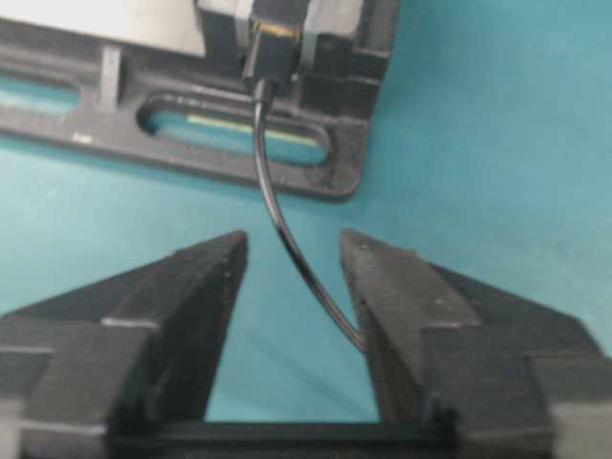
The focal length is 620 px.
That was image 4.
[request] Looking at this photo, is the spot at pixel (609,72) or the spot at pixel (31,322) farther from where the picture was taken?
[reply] spot at pixel (609,72)
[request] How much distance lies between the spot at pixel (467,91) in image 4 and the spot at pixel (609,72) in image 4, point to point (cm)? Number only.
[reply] 7
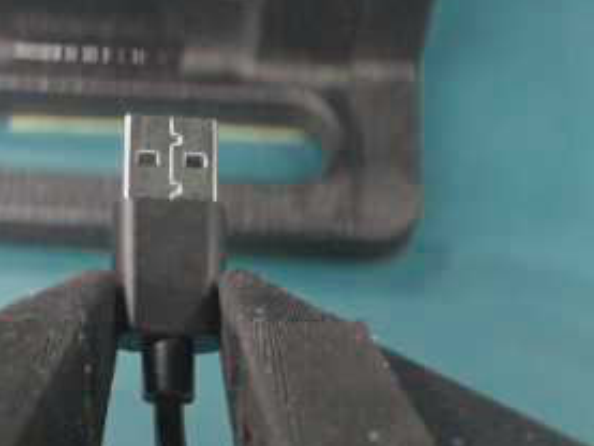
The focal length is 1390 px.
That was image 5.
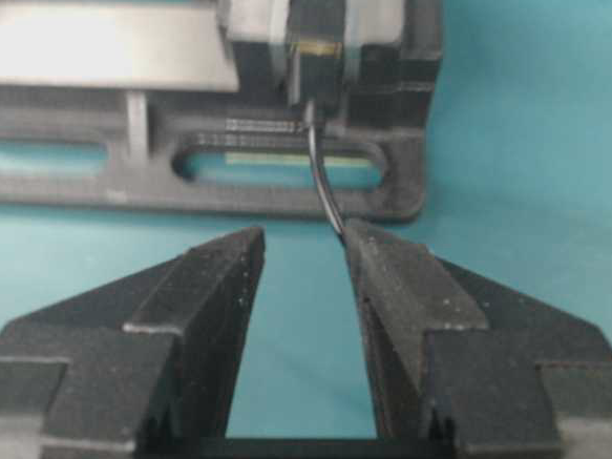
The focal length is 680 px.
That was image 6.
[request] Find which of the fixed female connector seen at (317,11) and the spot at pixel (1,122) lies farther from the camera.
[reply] spot at pixel (1,122)
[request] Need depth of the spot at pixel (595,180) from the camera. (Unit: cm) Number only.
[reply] 24
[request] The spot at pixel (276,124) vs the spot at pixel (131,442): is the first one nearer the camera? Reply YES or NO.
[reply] NO.
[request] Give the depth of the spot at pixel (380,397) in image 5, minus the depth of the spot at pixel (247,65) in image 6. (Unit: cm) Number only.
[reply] -11
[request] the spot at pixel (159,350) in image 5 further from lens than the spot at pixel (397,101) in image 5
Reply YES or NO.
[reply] NO.
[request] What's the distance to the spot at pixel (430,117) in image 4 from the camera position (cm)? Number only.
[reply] 26
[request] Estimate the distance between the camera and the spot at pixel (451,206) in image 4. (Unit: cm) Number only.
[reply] 24
